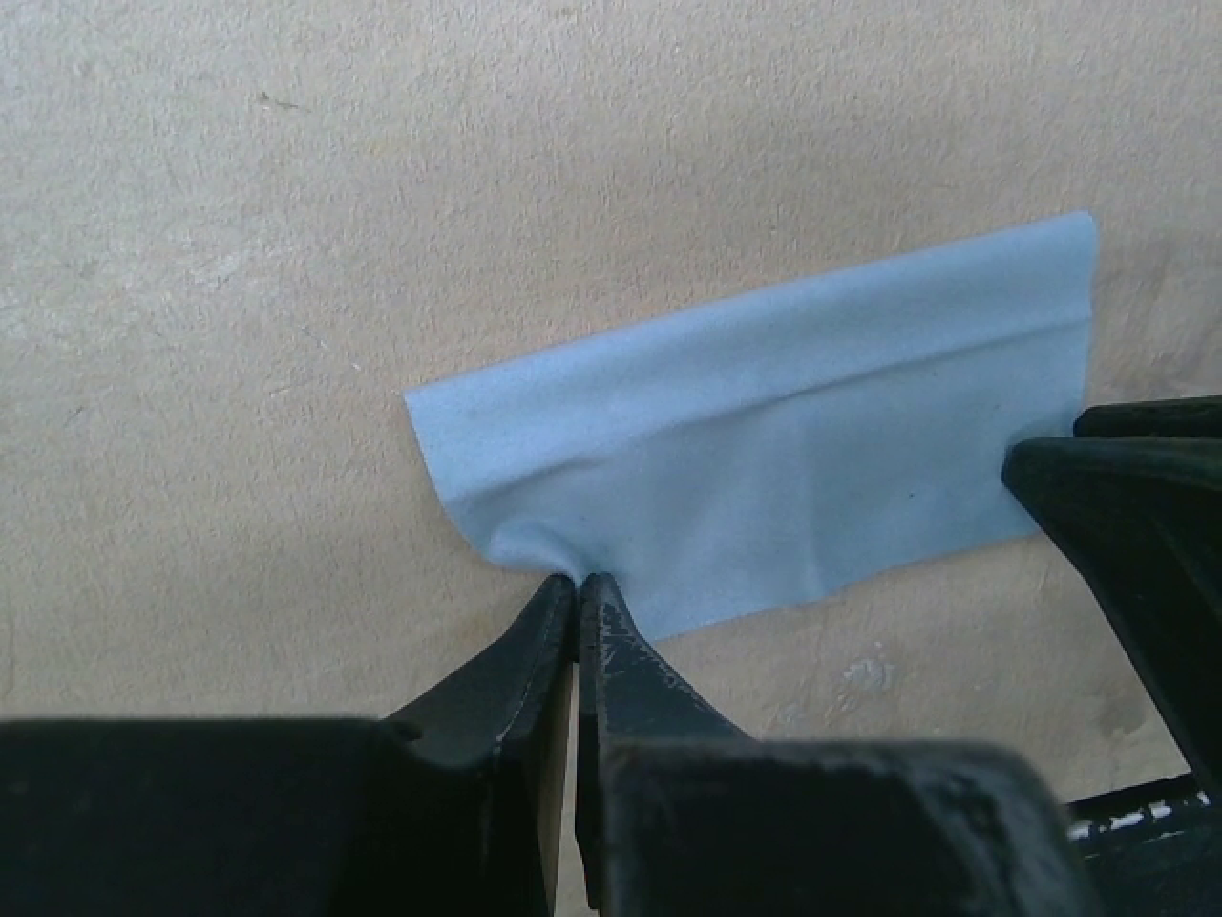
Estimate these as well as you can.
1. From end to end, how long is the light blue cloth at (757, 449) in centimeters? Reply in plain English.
That's around 14 centimeters.
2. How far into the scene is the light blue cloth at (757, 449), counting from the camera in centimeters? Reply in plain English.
The depth is 15 centimeters.
